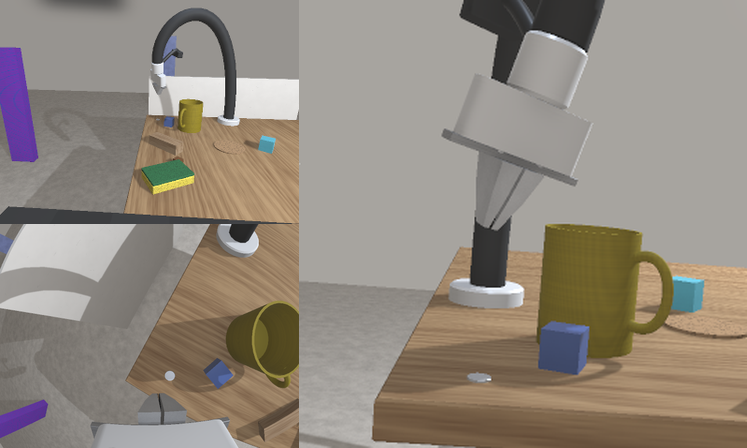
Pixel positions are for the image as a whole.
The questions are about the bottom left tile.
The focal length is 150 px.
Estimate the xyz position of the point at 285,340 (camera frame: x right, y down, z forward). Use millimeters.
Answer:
(205, 7, 169)

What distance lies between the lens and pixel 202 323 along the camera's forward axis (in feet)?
0.839

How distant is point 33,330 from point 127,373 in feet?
3.886

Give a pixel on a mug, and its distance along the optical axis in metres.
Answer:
[268, 340], 0.223 metres

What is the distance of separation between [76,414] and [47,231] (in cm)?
146.7

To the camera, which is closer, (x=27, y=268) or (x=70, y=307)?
(x=27, y=268)

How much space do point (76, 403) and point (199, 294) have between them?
1419mm

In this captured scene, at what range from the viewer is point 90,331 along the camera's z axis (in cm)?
119.4

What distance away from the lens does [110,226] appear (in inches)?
17.11

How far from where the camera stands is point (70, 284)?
439 millimetres

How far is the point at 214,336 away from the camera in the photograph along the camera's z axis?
0.823 ft

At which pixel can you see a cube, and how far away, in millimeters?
(218, 373), 218 millimeters

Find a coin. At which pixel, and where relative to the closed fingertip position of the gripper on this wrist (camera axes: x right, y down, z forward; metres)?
(169, 375), offset (0.026, 0.005, 0.110)

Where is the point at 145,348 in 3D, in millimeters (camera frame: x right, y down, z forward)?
(-8, 23, 277)

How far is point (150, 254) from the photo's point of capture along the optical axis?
82.3 centimetres

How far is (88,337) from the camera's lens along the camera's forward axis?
1198 mm

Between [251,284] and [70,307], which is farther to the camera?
[70,307]

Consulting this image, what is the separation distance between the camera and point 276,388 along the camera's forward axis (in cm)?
21.8

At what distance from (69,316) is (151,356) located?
39.8 cm

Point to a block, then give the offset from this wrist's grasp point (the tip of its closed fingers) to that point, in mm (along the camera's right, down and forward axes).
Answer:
(279,421), offset (238, 96, 31)

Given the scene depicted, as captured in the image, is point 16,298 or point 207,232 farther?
point 16,298
